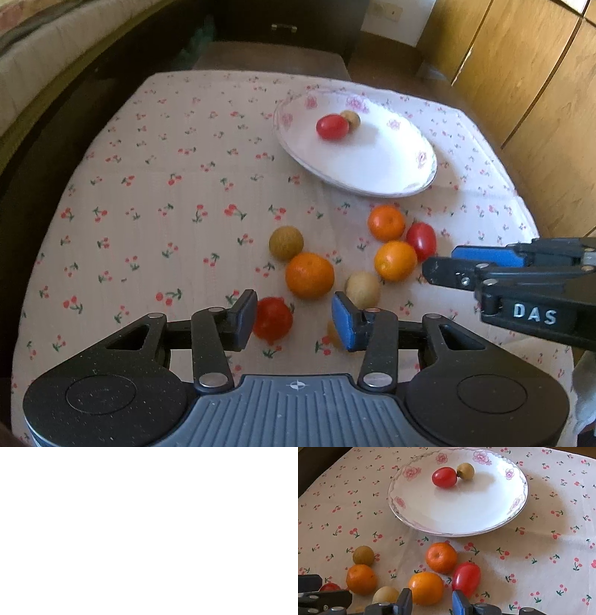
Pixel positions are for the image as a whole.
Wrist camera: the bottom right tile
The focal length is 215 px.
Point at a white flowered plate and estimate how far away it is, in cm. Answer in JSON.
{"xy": [458, 514], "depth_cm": 27.4}
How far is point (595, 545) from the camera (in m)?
0.215
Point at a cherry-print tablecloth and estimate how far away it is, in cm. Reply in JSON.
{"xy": [559, 575], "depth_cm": 20.9}
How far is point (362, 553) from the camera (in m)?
0.242
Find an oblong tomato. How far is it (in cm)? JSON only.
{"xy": [466, 579], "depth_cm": 20.3}
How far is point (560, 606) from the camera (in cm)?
18.9
